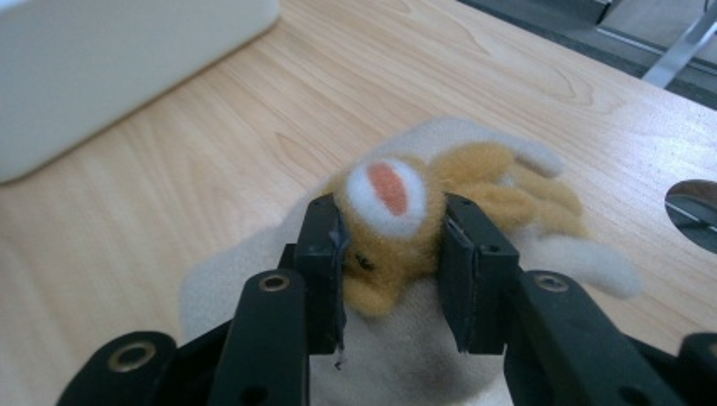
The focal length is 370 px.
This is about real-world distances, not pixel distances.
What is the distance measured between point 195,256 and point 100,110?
132mm

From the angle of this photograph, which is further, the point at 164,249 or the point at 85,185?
the point at 85,185

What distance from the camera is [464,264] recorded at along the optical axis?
3.09 inches

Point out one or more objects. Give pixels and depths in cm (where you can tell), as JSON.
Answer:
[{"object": "counter", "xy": [169, 195], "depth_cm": 22.6}, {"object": "fuzzy cream glove", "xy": [440, 356]}]

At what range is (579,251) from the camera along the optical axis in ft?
0.48

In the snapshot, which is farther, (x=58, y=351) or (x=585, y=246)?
(x=58, y=351)

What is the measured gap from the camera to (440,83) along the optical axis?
268mm

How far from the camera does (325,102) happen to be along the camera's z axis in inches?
10.36

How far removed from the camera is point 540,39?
11.43 inches

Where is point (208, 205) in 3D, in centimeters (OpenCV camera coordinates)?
(-9.0, 0.2, 22.1)

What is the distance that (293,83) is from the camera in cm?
27.5

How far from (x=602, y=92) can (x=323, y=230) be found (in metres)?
0.26

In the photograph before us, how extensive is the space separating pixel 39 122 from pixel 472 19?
322mm

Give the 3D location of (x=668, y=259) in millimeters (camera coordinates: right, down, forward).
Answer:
(162, 30, 189)

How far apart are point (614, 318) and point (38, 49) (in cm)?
33.2

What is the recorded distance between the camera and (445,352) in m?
0.10

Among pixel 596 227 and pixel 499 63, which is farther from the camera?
pixel 499 63

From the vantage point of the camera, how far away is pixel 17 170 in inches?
9.12
